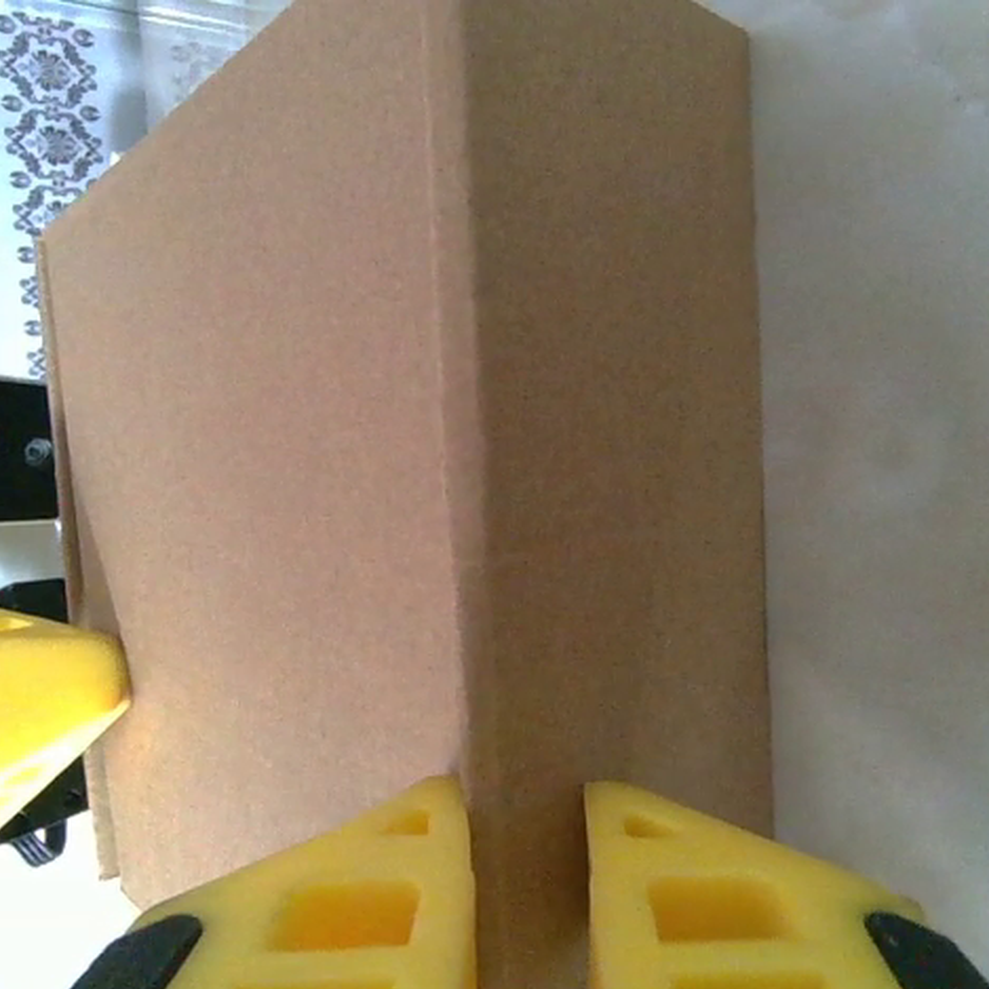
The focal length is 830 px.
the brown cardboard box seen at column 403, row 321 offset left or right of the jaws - Left: 1.4 centimetres.
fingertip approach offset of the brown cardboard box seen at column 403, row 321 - 1.9 centimetres.
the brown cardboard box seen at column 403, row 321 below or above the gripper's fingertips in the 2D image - Above.
